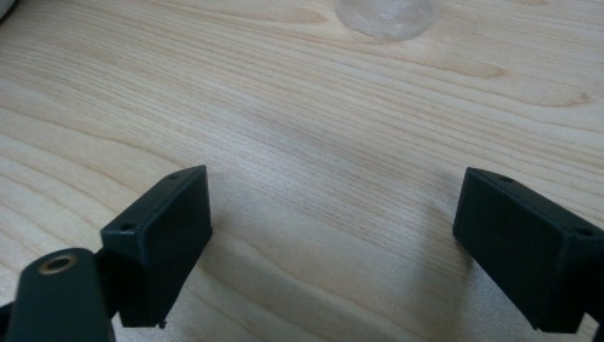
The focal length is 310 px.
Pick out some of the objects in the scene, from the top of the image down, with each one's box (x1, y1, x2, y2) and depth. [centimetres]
- dark object: [0, 167, 212, 342], 6.7 cm
- dark object: [453, 168, 604, 332], 6.9 cm

